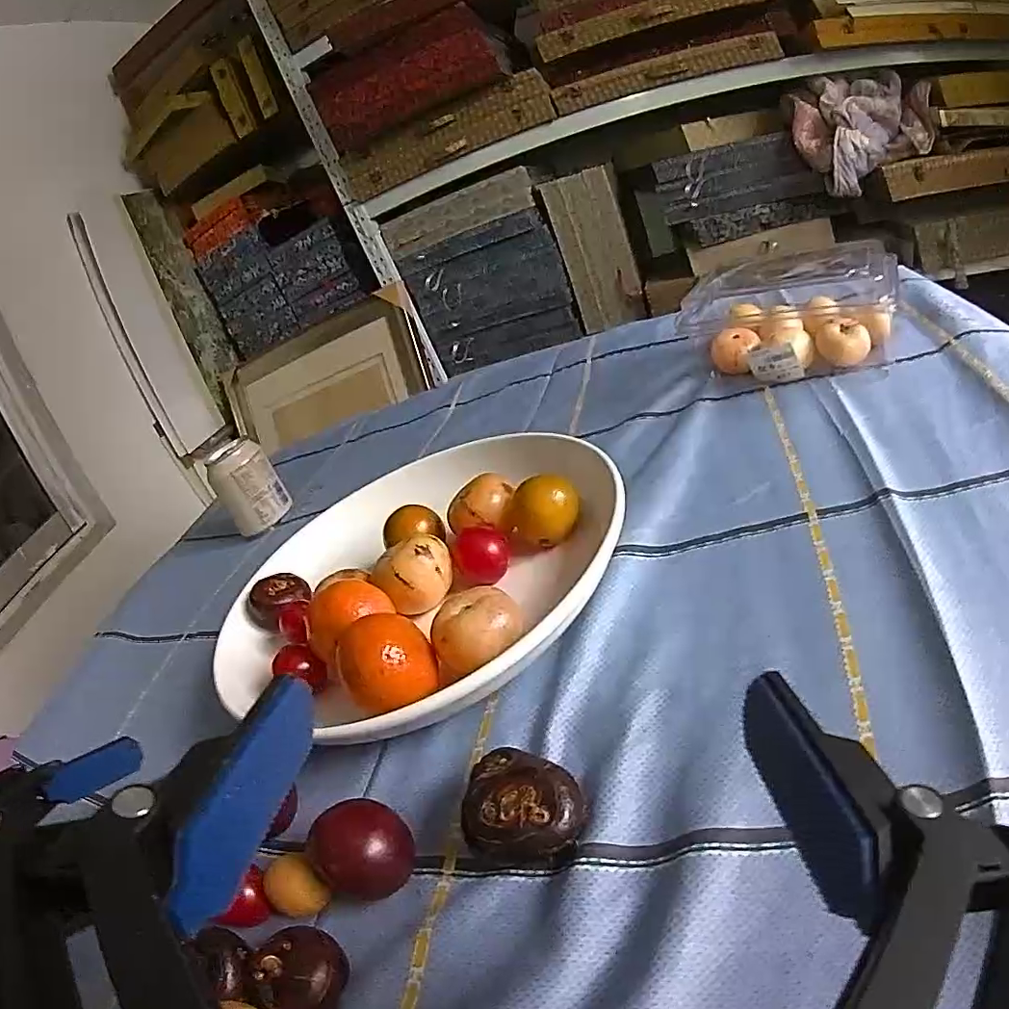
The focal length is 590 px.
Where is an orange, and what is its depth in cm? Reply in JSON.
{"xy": [388, 663], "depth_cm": 23.4}
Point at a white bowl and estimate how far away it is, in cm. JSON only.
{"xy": [307, 555], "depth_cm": 40.4}
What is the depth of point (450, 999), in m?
0.146
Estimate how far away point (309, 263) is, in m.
1.459
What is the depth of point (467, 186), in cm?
126.8
